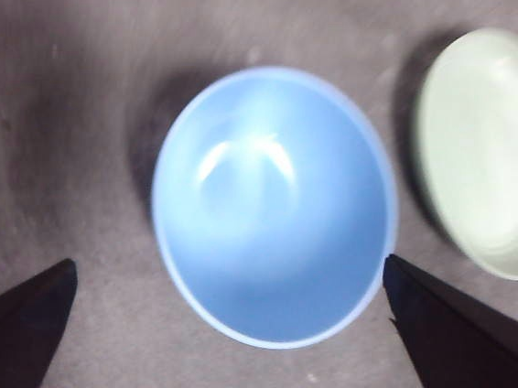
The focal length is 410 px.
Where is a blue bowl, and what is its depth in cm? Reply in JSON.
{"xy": [275, 196], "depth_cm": 26.4}
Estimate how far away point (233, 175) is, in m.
0.253
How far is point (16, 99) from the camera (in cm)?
21.1
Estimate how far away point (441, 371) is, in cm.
9.4
